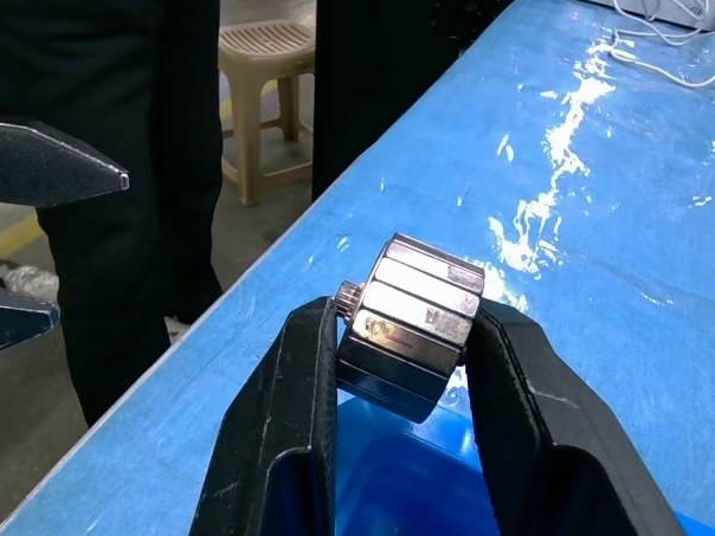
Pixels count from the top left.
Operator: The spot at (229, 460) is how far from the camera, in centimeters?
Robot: 6.2
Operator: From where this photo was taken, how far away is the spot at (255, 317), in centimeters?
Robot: 20.1
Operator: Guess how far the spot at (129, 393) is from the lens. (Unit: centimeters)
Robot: 16.8
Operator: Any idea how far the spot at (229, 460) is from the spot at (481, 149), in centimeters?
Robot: 31.5
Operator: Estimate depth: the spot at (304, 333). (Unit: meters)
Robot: 0.084
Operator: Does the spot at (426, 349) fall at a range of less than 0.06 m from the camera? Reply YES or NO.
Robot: NO
